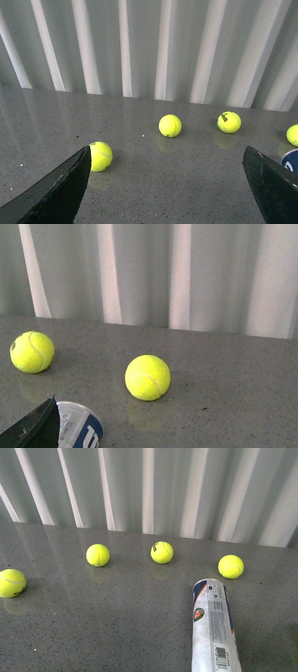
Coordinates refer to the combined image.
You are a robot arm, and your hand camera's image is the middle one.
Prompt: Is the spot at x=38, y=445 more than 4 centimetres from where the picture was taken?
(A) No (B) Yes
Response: B

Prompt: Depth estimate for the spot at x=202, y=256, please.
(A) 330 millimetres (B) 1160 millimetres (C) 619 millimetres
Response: C

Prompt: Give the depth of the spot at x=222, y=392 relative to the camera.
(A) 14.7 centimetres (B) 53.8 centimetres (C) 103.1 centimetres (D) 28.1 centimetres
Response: B

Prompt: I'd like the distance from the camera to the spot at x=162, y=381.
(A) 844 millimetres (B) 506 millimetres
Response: B

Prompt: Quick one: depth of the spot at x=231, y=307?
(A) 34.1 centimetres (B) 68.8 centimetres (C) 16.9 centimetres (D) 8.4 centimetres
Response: B

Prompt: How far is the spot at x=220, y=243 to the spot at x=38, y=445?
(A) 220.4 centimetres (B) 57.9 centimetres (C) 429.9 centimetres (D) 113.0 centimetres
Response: B

